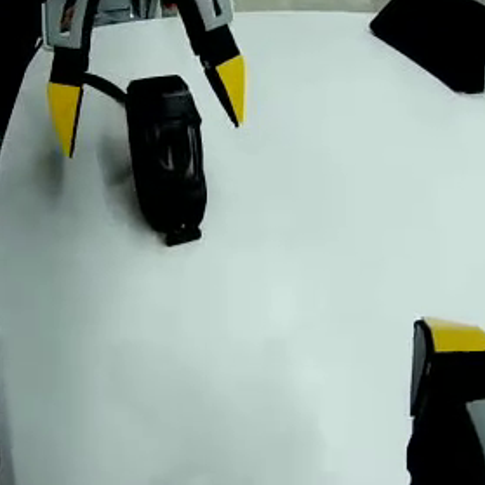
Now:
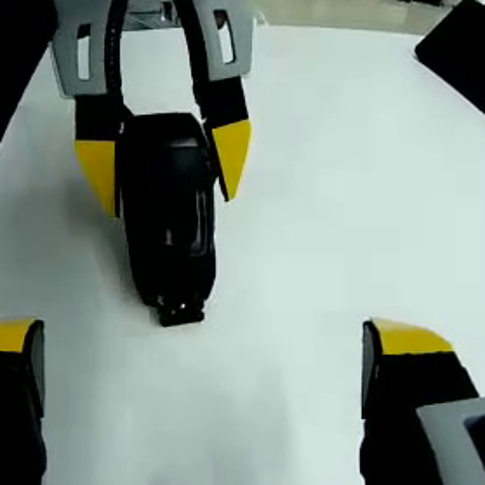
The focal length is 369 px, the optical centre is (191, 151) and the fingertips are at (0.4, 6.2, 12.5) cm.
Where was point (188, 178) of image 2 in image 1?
[181, 118]
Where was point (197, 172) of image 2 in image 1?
[188, 115]
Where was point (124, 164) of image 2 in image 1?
[130, 110]
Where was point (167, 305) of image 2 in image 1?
[170, 229]
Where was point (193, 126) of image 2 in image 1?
[180, 82]
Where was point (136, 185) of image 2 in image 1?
[139, 124]
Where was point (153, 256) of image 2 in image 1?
[157, 184]
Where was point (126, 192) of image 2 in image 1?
[131, 131]
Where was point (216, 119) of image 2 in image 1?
[214, 59]
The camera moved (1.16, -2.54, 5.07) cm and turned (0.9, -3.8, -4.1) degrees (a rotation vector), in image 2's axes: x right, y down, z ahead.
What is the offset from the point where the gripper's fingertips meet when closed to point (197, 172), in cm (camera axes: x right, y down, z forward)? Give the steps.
In image 1: (188, 115)
Lens distortion: small
With the camera's turn undone = (188, 115) rotated by (-0.9, 3.8, 4.1) degrees = (215, 122)
Disparity in y = 122 - 172 = -50 px
Pixels from centre = 122 - 151 = -29 px
Depth = (focal length * move down - pixels from centre * move ahead) / disparity = (369 * (-2.54) - (-29) * 5.07) / (-50) = (-937.26 - (-147.03)) / (-50) = -790.23 / (-50) = 15.8 cm
Right of the camera = (x - centre x) * depth / focal length = (197 - 191) * 15.8 / 369 = 0.3 cm
Down from the camera = (y - centre y) * depth / focal length = (172 - 151) * 15.8 / 369 = 0.9 cm
Offset = (right, down, depth) - fingertips = (0.3, 0.9, 15.8) - (0.4, 6.2, 12.5) = (-0.1, -5.3, 3.3) cm
Between the fingers? no
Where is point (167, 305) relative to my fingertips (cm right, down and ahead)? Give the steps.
In image 1: (170, 229)
Lens distortion: too large to triangulate
Depth by eye: about 17.8 cm
Right of the camera: about -1.2 cm
Down from the camera: about 7.9 cm
Offset = (right, down, depth) - fingertips = (-1.2, 7.9, 17.8) - (0.4, 6.2, 12.5) = (-1.6, 1.7, 5.3) cm
Between the fingers? no
